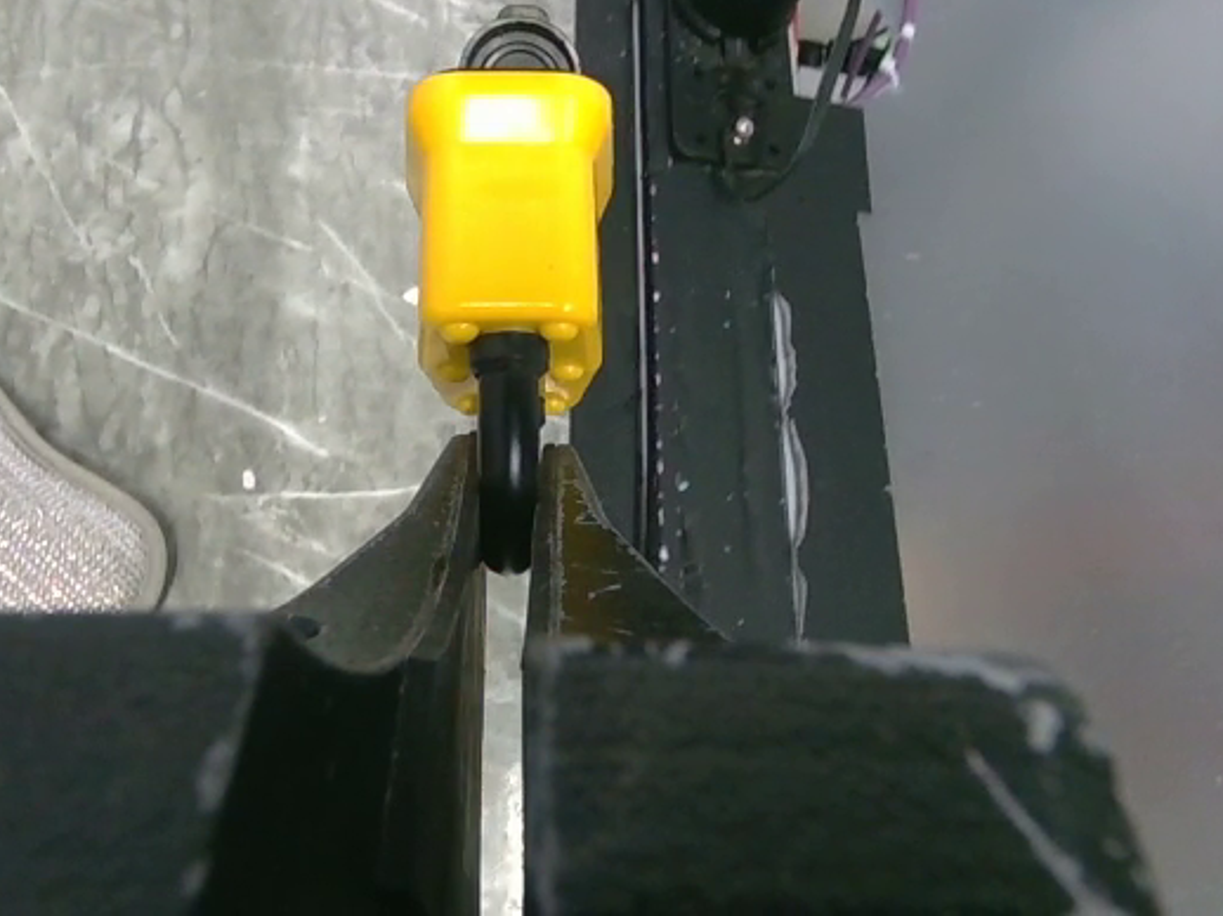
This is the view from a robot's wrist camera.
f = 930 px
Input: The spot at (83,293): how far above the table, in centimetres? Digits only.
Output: 0.0
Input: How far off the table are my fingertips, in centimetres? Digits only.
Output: 24.2
